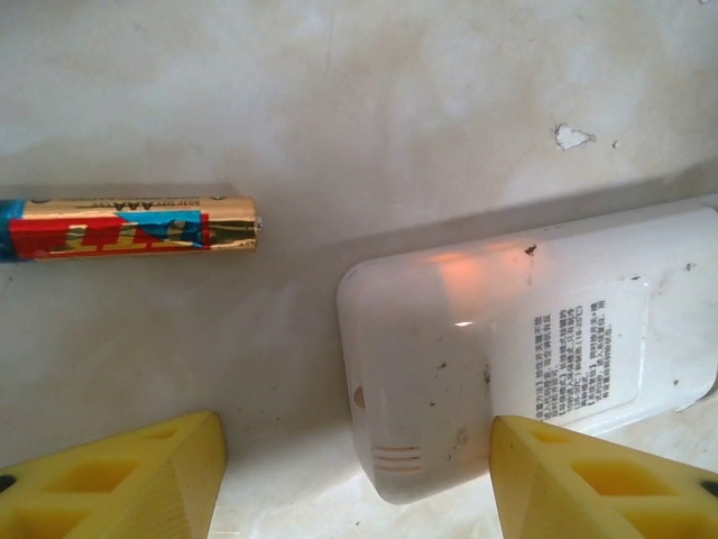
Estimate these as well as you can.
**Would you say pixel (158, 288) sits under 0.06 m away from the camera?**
No

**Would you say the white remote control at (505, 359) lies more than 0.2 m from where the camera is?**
No

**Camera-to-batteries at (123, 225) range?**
About 0.071 m from the camera.

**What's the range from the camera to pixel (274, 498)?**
0.101 m, roughly.

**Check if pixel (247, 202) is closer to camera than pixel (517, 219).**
Yes

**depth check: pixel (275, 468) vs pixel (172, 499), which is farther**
Looks like pixel (275, 468).

